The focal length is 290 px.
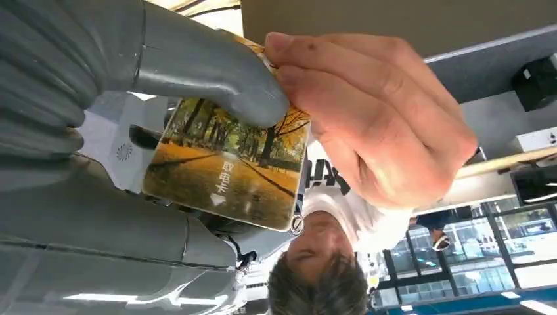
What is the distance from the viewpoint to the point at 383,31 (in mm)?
228

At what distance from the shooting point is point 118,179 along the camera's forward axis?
137.1 cm

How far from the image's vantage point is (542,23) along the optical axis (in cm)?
19.5

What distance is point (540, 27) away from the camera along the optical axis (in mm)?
195

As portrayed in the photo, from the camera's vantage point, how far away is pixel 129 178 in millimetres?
1348
